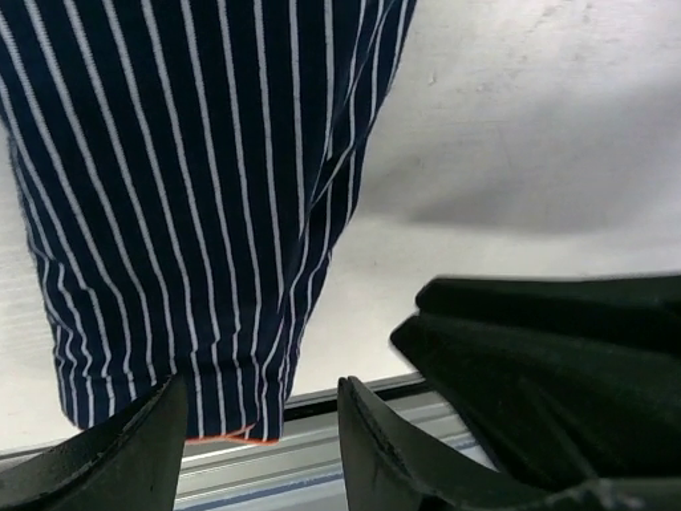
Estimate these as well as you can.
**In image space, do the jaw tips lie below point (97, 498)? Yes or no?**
no

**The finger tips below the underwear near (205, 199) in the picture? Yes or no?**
yes

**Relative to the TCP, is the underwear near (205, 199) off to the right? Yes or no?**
no

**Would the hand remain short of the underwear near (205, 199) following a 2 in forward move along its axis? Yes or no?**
no

